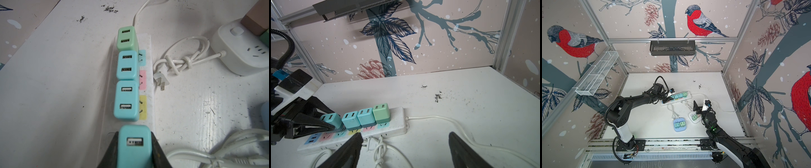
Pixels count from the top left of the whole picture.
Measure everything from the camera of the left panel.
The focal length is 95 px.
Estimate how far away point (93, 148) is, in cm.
15.5
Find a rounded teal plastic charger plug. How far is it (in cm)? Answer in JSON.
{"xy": [133, 145], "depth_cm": 7.1}
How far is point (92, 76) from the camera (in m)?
0.208
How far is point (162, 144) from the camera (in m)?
0.146
